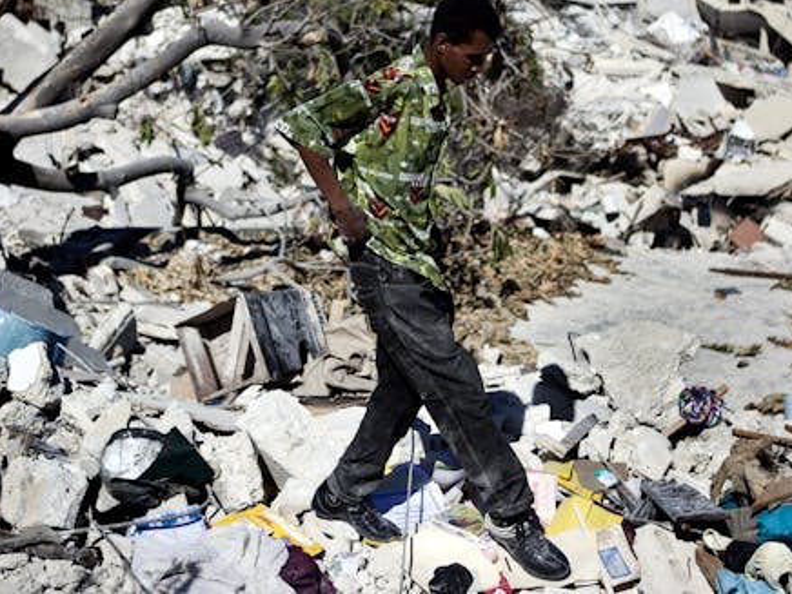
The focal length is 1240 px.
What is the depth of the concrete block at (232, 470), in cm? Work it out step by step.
Endpoints: (223, 435), (245, 508)
Physical span ≈ 25.2 cm
Span in pixels = √((245 − 223)² + (508 − 435)²) = 76 px
Depth = focal length × physical span ÷ span in pixels = 1240 × 25.2 ÷ 76 = 411.2 cm
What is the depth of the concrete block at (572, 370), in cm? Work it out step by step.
Endpoints: (537, 361), (601, 384)
Physical span ≈ 27.9 cm
Span in pixels = √((601 − 537)² + (384 − 361)²) = 68 px
Depth = focal length × physical span ÷ span in pixels = 1240 × 27.9 ÷ 68 = 508.8 cm
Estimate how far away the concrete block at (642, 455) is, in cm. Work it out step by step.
Endpoints: (612, 452), (672, 452)
Physical span ≈ 21.8 cm
Span in pixels = 672 − 612 = 60 px
Depth = focal length × physical span ÷ span in pixels = 1240 × 21.8 ÷ 60 = 450.5 cm
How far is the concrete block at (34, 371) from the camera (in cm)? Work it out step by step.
Endpoints: (39, 341), (39, 409)
Physical span ≈ 24.6 cm
Span in pixels = 409 − 341 = 68 px
Depth = focal length × physical span ÷ span in pixels = 1240 × 24.6 ÷ 68 = 448.6 cm
